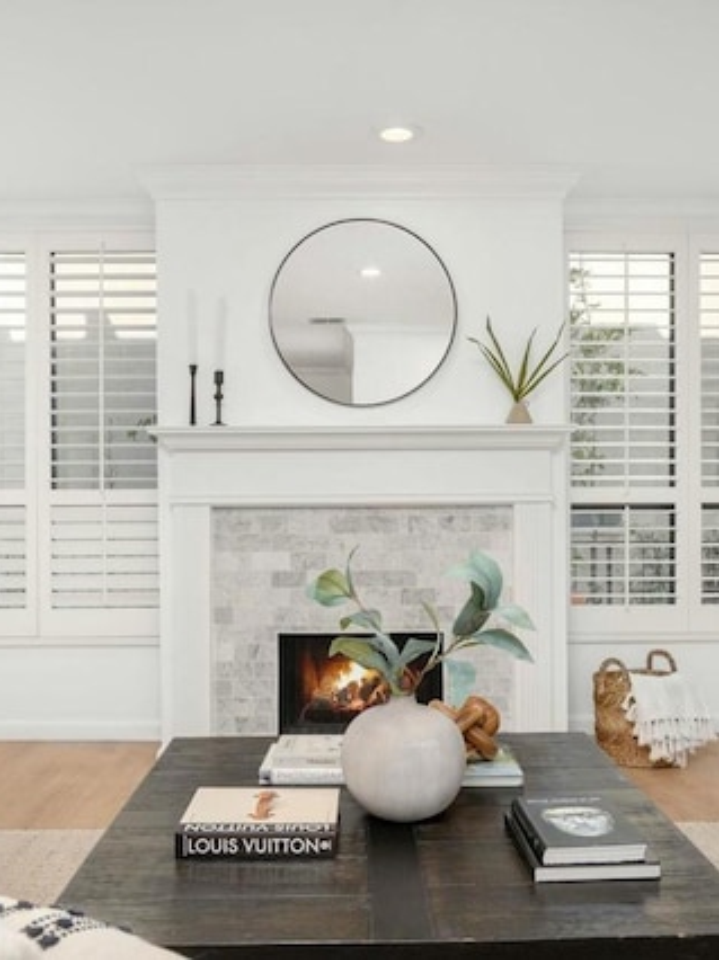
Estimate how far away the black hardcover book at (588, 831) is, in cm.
179.6
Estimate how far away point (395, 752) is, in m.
1.95
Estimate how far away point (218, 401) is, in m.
4.21
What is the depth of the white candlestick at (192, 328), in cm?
430.1
